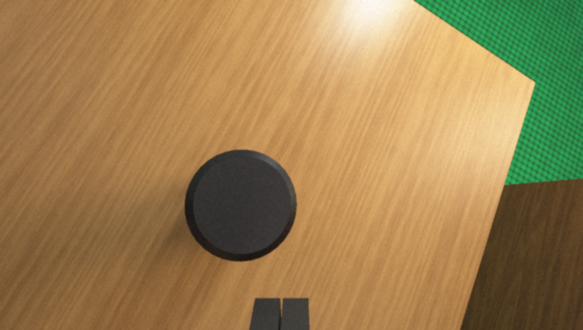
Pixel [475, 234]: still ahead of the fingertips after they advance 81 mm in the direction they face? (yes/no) Yes
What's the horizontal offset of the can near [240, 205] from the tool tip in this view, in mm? It's 19 mm left.
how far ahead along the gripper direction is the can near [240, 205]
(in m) Close to 0.011 m.
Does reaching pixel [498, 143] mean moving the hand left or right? Going by the photo, right.
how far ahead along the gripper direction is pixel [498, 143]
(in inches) Close to 9.0 in.
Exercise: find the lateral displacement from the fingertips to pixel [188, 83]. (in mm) For pixel [188, 83]: 91 mm left.
